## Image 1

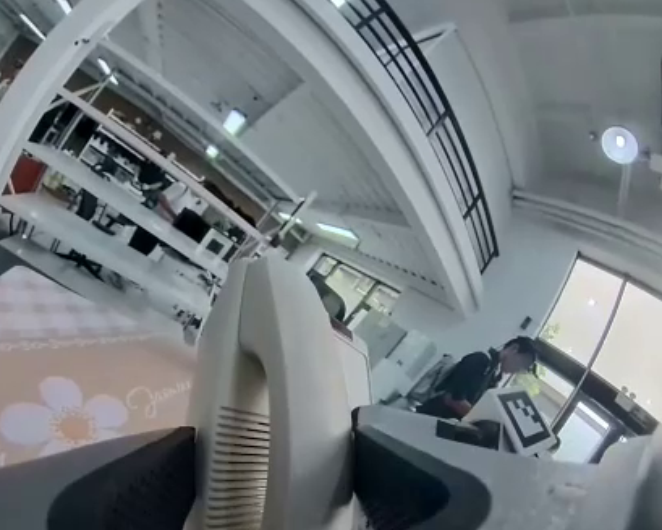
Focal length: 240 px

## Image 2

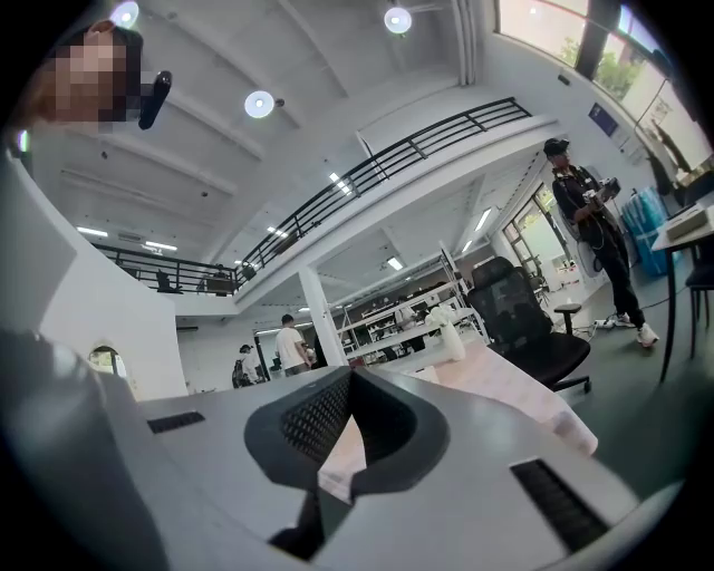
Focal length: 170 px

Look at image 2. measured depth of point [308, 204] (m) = 3.14
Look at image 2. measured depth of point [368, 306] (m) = 7.03
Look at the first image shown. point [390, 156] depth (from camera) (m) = 2.12
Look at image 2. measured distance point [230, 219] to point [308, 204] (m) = 3.32
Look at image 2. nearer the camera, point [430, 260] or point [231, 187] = point [430, 260]
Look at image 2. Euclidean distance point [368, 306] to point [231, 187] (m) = 6.58
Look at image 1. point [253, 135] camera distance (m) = 3.49
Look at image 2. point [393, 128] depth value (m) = 2.63
